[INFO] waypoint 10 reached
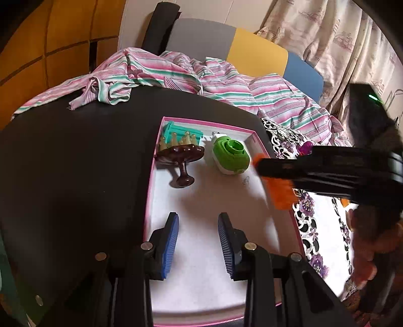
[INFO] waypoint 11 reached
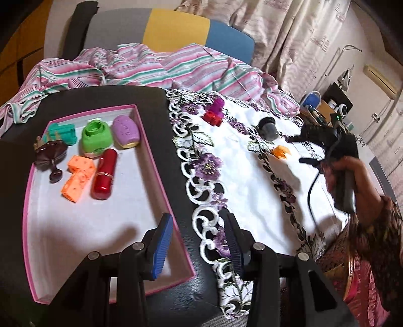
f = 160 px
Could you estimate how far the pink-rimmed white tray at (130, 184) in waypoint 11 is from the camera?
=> 19.1 centimetres.
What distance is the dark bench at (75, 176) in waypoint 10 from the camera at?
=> 17.4 centimetres.
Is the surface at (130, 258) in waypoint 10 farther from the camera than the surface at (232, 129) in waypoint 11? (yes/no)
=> No.
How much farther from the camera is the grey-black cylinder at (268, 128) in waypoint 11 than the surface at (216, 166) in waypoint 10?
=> 14.5 centimetres.
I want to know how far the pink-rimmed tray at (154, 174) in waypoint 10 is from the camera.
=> 18.7 centimetres.
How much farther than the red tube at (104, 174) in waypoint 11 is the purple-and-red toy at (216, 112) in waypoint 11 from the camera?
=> 21.5 centimetres.
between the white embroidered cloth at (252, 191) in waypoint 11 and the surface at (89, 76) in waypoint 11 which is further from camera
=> The surface at (89, 76) in waypoint 11.
